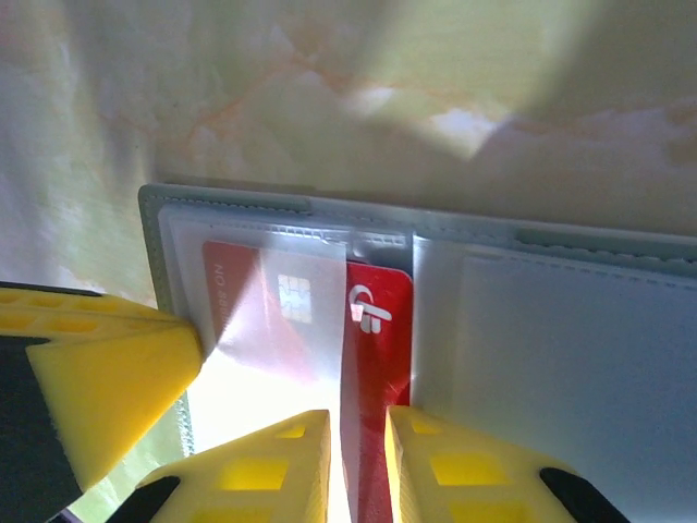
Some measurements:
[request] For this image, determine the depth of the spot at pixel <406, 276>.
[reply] Around 3.2 inches
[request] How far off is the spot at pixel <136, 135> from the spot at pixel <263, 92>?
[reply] Around 1.9 inches
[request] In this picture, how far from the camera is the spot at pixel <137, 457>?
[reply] Around 7.7 inches
